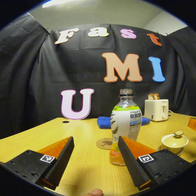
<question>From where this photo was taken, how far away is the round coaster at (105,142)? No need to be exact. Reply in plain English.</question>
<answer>The camera is separated from the round coaster at (105,142) by 0.28 meters.</answer>
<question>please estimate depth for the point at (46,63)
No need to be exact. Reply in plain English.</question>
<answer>The point at (46,63) has a depth from the camera of 0.70 meters.</answer>
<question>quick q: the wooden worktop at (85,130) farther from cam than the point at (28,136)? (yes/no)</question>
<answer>Yes.</answer>
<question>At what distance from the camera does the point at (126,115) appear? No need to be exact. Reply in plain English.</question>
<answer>From where the picture was taken, the point at (126,115) is about 0.15 meters away.</answer>
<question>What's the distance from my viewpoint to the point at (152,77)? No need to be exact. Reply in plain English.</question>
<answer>In this image, the depth of the point at (152,77) is roughly 0.69 meters.</answer>
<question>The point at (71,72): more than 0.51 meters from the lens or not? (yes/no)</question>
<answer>Yes.</answer>
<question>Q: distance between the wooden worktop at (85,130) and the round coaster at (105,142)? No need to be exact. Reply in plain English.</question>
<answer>From the wooden worktop at (85,130) to the round coaster at (105,142) it is 0.17 meters.</answer>
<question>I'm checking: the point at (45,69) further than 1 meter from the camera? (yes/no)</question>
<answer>No.</answer>
